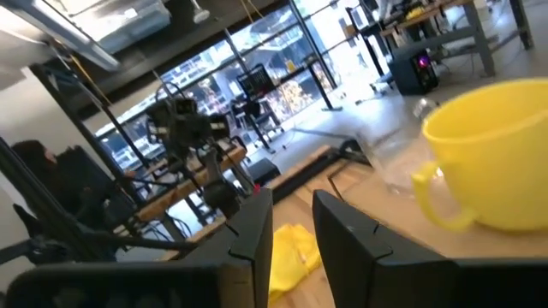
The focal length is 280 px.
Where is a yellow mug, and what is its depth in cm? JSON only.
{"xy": [496, 171], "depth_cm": 18.1}
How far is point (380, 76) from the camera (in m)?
4.525
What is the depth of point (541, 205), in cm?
18.3
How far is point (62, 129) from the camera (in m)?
2.616
